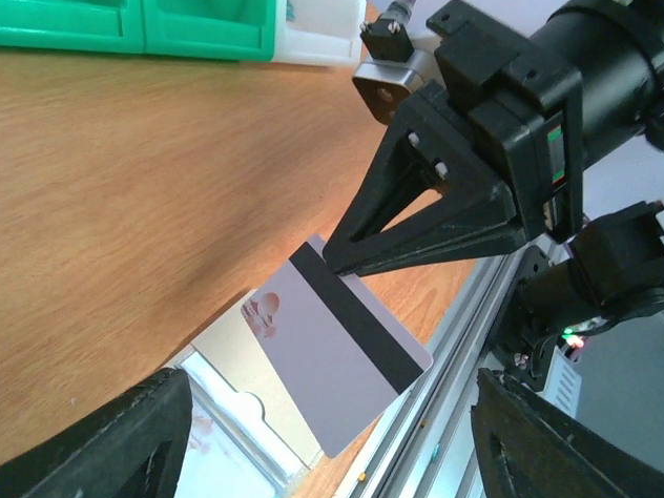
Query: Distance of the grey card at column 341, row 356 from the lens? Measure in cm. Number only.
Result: 16.5
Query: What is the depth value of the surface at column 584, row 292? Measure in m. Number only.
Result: 0.376
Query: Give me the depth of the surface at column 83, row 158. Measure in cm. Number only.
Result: 26.8
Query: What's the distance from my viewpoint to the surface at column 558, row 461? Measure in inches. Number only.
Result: 2.6
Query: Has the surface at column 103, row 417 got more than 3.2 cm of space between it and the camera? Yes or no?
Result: yes
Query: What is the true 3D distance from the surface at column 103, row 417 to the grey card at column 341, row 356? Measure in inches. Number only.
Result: 4.1
